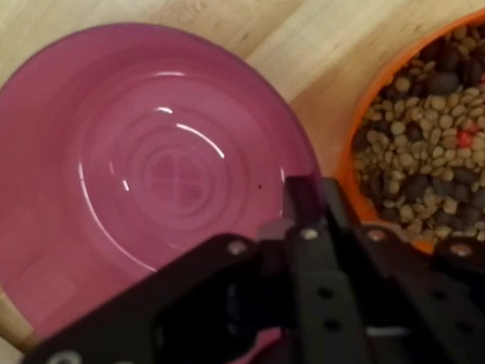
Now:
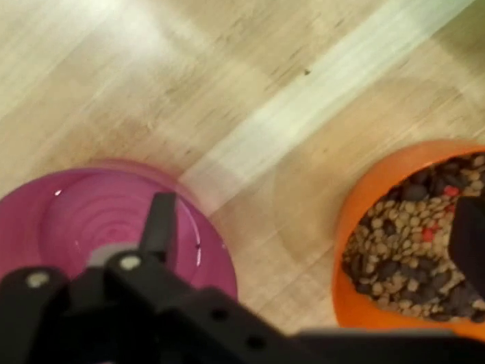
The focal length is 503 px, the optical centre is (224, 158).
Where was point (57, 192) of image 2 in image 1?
[93, 98]
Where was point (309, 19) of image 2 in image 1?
out of view
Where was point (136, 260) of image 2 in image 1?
on the gripper
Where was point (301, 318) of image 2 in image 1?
hidden
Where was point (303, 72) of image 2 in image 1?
out of view
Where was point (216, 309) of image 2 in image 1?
on the gripper
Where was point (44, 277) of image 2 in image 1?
on the gripper
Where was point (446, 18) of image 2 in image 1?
out of view
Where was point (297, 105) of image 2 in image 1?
out of view
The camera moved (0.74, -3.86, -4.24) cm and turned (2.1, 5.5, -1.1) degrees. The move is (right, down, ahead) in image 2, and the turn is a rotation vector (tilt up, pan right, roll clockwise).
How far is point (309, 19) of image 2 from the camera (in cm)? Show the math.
In image 1: out of view, so can't triangulate
Depth ≈ 22.8 cm
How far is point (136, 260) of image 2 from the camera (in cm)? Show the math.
In image 1: it moves with the camera, so can't triangulate
Depth ≈ 11.4 cm
